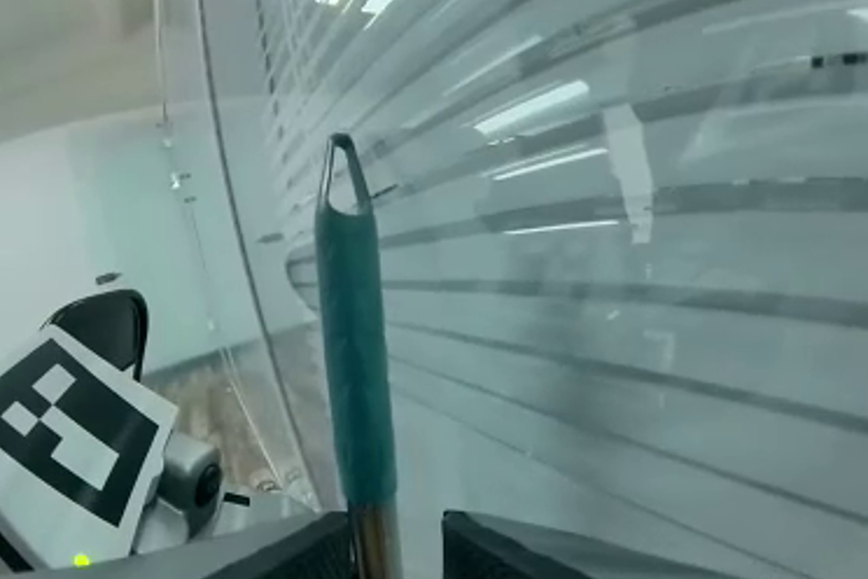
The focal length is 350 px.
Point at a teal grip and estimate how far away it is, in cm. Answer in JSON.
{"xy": [348, 269], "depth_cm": 9.3}
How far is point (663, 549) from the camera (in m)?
0.088
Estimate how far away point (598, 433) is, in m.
0.104
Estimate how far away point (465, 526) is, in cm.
8.8
